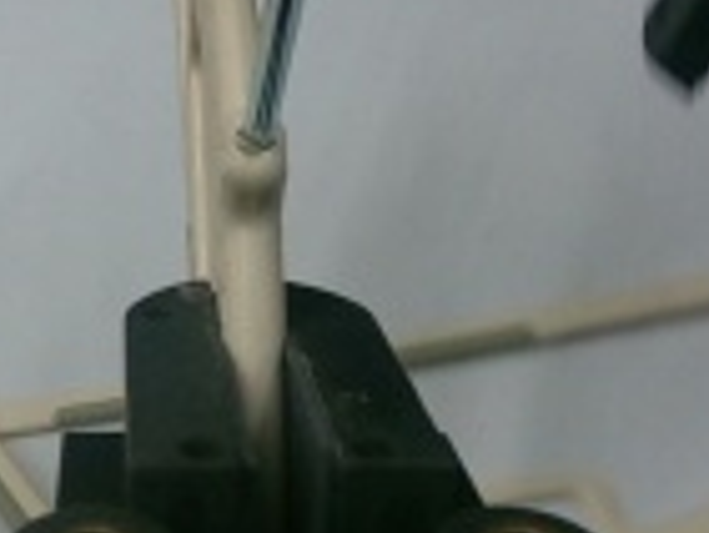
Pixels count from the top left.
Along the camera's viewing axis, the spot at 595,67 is 0.434 metres out.
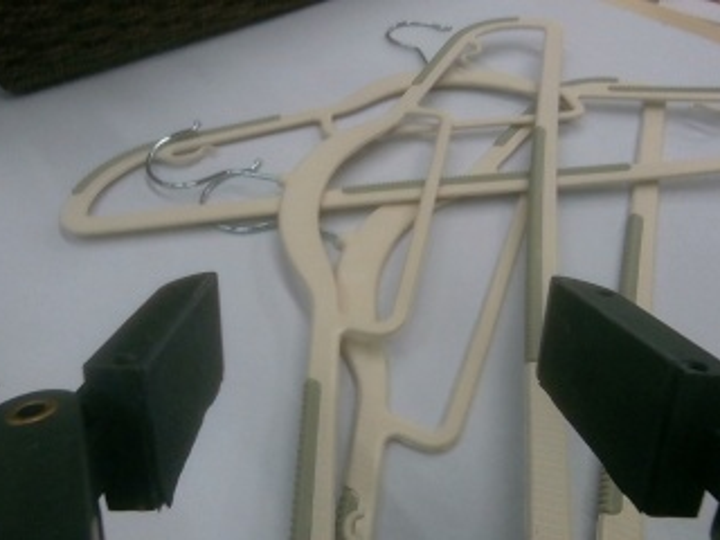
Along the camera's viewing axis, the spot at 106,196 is 0.244 metres out.
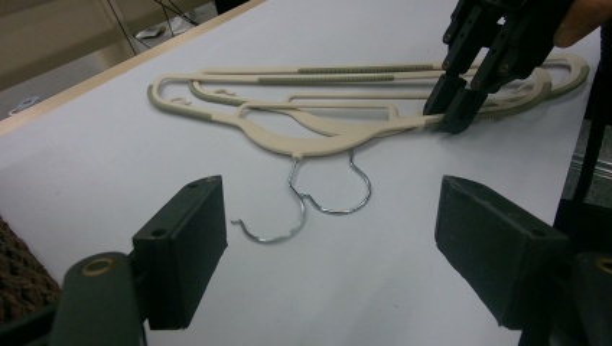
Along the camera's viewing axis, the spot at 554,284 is 0.065 metres out.
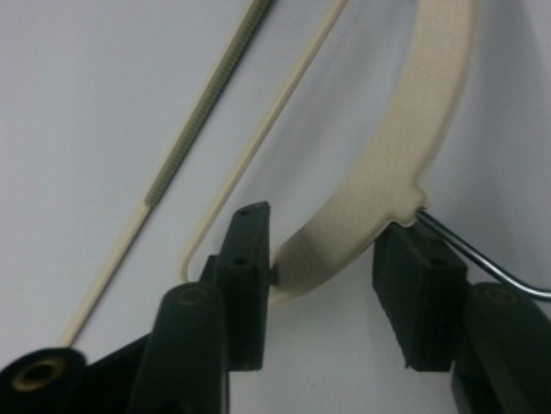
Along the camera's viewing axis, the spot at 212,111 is 0.188 metres out.
